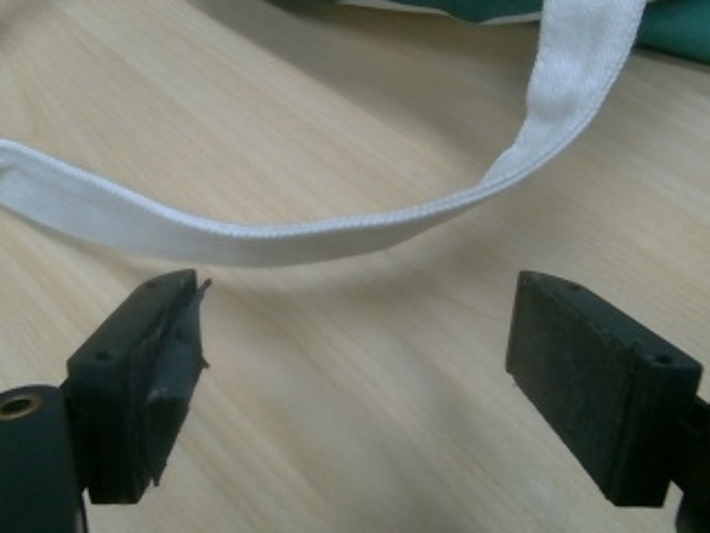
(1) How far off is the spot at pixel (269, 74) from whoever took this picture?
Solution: about 18.7 centimetres
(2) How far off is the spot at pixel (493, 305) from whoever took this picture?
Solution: about 14.8 centimetres
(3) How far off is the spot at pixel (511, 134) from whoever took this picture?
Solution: about 17.8 centimetres
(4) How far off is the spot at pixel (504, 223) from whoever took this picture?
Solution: about 16.1 centimetres
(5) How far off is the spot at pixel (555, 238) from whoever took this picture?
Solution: about 16.0 centimetres
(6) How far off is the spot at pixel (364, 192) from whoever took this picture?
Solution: about 16.3 centimetres
